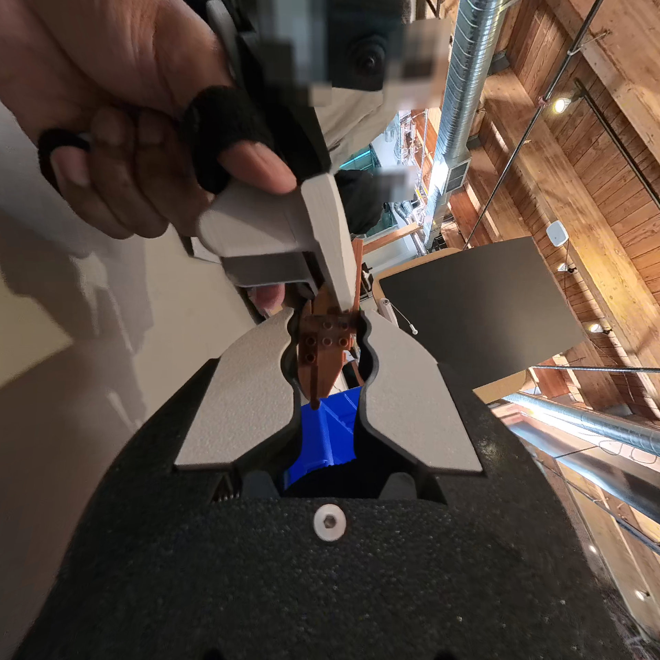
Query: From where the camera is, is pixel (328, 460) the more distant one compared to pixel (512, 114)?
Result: No.
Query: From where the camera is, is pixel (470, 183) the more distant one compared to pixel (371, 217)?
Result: Yes.
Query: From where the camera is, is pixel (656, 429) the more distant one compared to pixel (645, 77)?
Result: Yes.
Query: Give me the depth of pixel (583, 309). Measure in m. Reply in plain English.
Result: Its depth is about 3.72 m.
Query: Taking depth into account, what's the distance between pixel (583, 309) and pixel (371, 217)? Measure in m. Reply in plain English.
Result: roughly 3.93 m
